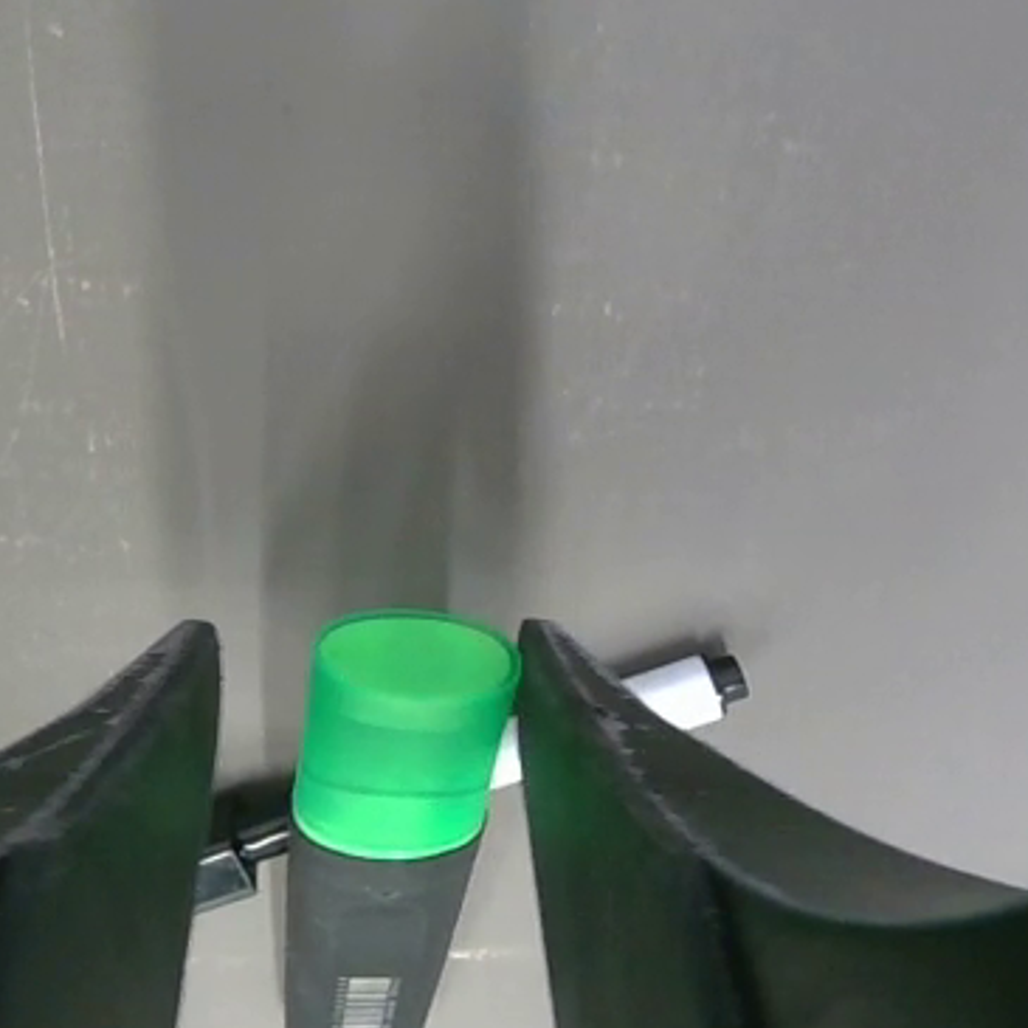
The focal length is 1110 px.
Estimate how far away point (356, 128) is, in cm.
13.3
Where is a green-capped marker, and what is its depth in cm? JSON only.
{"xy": [409, 702], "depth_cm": 13.1}
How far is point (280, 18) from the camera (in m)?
0.127
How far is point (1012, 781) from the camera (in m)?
0.187
